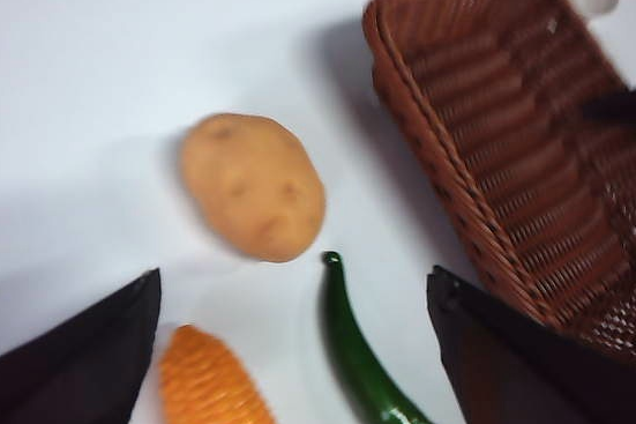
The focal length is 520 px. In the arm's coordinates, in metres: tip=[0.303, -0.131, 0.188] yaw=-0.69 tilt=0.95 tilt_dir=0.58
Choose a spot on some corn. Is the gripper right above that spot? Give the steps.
Corn: at (218, 398)
Spot straight below the gripper: (189, 371)
Gap right in the picture ≈ 0.012 m
Gap up in the picture ≈ -0.010 m
Picture right, in the arm's axes = (cos(yaw), sin(yaw)) = (cos(-0.69), sin(-0.69)) = (0.771, -0.637)
Picture up, in the arm's axes = (-sin(yaw), cos(yaw)) = (0.637, 0.771)
Move = gap right * picture right + gap up * picture up = 0.012 * (0.771, -0.637) + (-0.010) * (0.637, 0.771) = (0.003, -0.015) m
Target = tip + move = (0.303, -0.131) + (0.003, -0.015) = (0.306, -0.146) m
Distance to move = sqrt(0.003^2 + (-0.015)^2) = 0.015 m
Lined up (within 0.02 m)? 0.015 < 0.02, so yes
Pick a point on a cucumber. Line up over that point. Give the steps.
Cucumber: at (368, 376)
Spot straight below the gripper: (189, 371)
Gap right in the picture ≈ 0.102 m
Gap up in the picture ≈ 0.008 m
Picture right, in the arm's axes = (cos(yaw), sin(yaw)) = (cos(-0.69), sin(-0.69)) = (0.771, -0.637)
Picture up, in the arm's axes = (-sin(yaw), cos(yaw)) = (0.637, 0.771)
Move = gap right * picture right + gap up * picture up = 0.102 * (0.771, -0.637) + 0.008 * (0.637, 0.771) = (0.084, -0.059) m
Target = tip + move = (0.303, -0.131) + (0.084, -0.059) = (0.387, -0.190) m
Distance to move = sqrt(0.084^2 + (-0.059)^2) = 0.103 m
Lined up to begin with (within 0.02 m)? 0.103 >= 0.02, so no
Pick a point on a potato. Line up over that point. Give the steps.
Potato: at (253, 185)
Spot straight below the gripper: (189, 371)
Gap right in the picture ≈ 0.017 m
Gap up in the picture ≈ 0.086 m
Picture right, in the arm's axes = (cos(yaw), sin(yaw)) = (cos(-0.69), sin(-0.69)) = (0.771, -0.637)
Picture up, in the arm's axes = (-sin(yaw), cos(yaw)) = (0.637, 0.771)
Move = gap right * picture right + gap up * picture up = 0.017 * (0.771, -0.637) + 0.086 * (0.637, 0.771) = (0.068, 0.055) m
Target = tip + move = (0.303, -0.131) + (0.068, 0.055) = (0.371, -0.076) m
Distance to move = sqrt(0.068^2 + 0.055^2) = 0.087 m
Lined up to begin with (within 0.02 m)? 0.087 >= 0.02, so no
